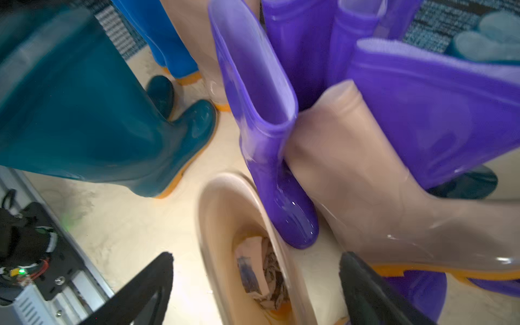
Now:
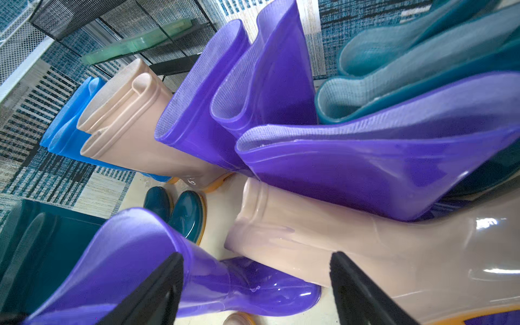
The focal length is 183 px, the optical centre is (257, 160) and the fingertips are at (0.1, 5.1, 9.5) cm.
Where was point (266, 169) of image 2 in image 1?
[370, 80]
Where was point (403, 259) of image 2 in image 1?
[405, 211]
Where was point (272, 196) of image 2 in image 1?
[360, 107]
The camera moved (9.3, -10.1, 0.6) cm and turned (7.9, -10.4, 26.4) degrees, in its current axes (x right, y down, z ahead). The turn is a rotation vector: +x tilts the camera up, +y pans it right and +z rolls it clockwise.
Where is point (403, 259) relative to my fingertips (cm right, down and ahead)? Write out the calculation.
In image 1: (405, 211)
Lens distortion: small
Without the rotation = (405, 211) rotated by (-7.9, 10.4, -26.4) degrees = (491, 154)
Shift in y = 154 − 259 = -105 px
Pixels from centre = 154 − 160 = -6 px
Depth = (focal length × move down − pixels from centre × move ahead) / shift = (183 × (-10.1) − (-6) × 0.6) / (-105) = (-1848.3 − (-3.6)) / (-105) = -1844.7 / (-105) = 17.6 cm
Right of the camera ≈ 14.1 cm
Down from the camera ≈ 8.9 cm
From the fingertips = (right, down, depth) − fingertips = (14.1, 8.9, 17.6) − (0.1, 5.1, 9.5) = (14.0, 3.8, 8.1) cm
If I closed now, would that point be between the fingertips? no
